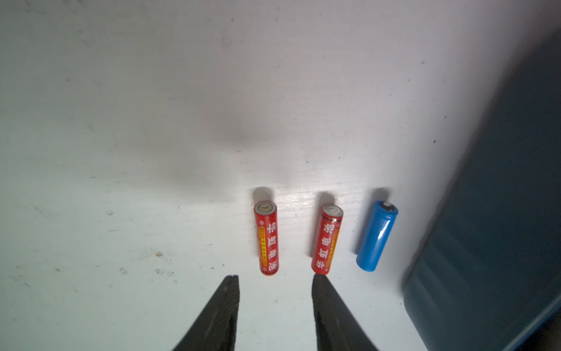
Q1. Is the blue battery at pixel (384, 212) inside 3 centimeters of the manipulator's finger tips? Yes or no?
A1. no

Q2. vertical offset of the red battery at pixel (266, 208) from the tool axis in the gripper's frame in centimeters? Roughly is fine. Count up as positive.
A2. 2

Q3. How far ahead of your fingertips is the red battery at pixel (266, 208), counting only the way the gripper faces in centimeters? Roughly is fine.
A3. 3

